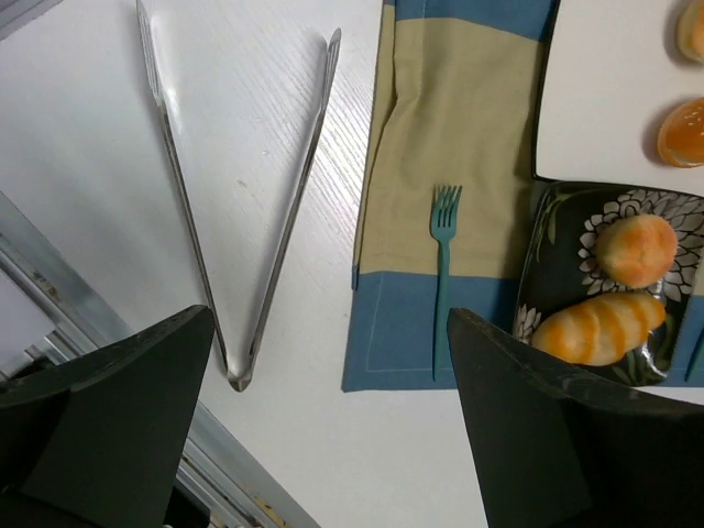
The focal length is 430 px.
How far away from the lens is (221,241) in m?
0.327

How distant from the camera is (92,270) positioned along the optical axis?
0.311 metres

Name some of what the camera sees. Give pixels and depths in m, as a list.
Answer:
- loaf (600, 327): 0.378 m

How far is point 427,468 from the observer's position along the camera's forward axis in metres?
0.420

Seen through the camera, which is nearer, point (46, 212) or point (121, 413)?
point (121, 413)

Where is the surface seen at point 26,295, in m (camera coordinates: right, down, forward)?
(-0.223, 0.019, 0.301)

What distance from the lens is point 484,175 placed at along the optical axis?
35.7cm

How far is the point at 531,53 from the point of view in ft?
1.105

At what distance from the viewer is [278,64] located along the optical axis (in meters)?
0.308

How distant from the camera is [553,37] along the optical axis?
0.334 metres

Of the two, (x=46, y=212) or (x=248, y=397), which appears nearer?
(x=46, y=212)

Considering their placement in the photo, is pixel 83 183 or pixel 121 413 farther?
pixel 83 183

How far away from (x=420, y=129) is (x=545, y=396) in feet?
0.956

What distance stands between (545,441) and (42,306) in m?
0.345

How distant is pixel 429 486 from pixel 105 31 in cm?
46.8

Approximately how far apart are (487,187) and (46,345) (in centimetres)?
36.4

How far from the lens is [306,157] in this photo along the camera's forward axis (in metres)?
0.327

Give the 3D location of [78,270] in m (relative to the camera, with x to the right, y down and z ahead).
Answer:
(-0.191, 0.001, 0.309)
